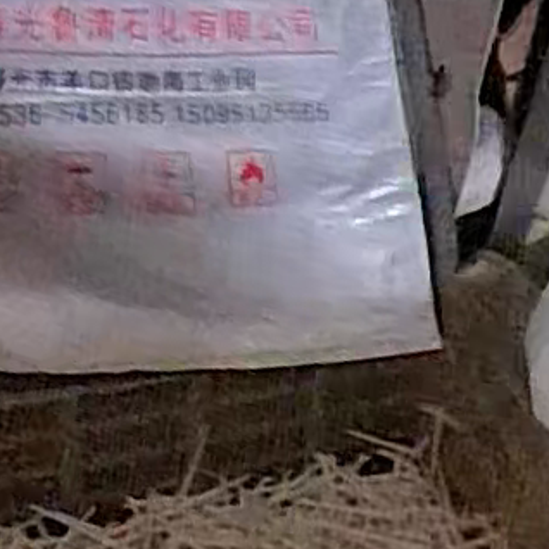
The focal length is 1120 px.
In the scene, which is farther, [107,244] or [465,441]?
[465,441]

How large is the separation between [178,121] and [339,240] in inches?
7.85

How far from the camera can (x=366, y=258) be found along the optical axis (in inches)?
42.42

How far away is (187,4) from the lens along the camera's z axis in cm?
114.6

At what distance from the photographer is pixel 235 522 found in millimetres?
1143

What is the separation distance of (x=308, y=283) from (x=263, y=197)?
0.102 m

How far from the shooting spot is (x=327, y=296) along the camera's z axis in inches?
41.84

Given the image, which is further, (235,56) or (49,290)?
(235,56)

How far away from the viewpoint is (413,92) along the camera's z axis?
3.775ft

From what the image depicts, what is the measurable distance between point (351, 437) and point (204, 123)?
380mm

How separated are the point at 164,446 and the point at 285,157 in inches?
12.07

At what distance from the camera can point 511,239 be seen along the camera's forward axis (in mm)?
1118

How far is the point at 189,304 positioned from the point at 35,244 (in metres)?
0.150

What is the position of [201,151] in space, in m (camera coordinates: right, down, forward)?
(-0.073, -0.122, 1.106)

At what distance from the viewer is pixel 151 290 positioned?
1035 mm

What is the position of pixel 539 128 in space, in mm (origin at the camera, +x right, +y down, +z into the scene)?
(254, -140, 1074)

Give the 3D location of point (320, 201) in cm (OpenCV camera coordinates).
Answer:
(4.5, -7.2, 110.1)

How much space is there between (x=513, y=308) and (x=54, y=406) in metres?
0.447

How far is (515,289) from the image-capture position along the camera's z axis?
108.7 centimetres

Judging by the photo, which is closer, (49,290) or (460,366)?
(49,290)

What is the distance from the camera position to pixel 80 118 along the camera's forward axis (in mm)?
1086
